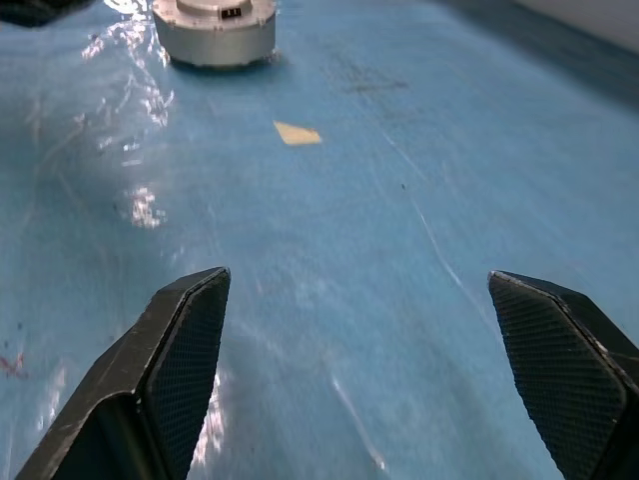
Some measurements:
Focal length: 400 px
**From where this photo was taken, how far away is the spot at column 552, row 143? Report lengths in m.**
0.28m

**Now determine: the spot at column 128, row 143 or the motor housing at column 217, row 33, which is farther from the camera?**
The motor housing at column 217, row 33

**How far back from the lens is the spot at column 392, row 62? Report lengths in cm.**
36cm

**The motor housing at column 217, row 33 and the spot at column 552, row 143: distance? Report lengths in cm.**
25cm

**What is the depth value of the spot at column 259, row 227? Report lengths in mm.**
196mm

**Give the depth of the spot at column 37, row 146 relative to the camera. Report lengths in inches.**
9in

